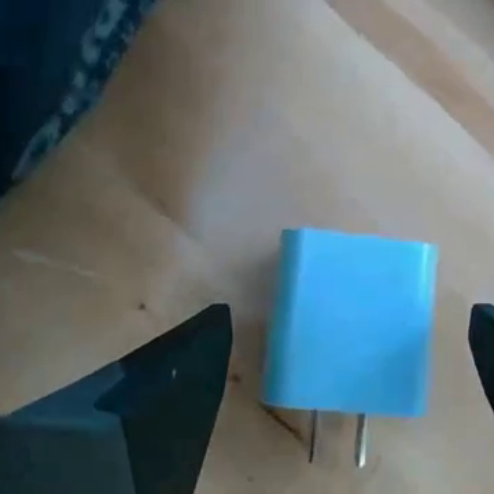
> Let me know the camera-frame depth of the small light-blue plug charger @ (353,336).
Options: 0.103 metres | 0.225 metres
0.103 metres
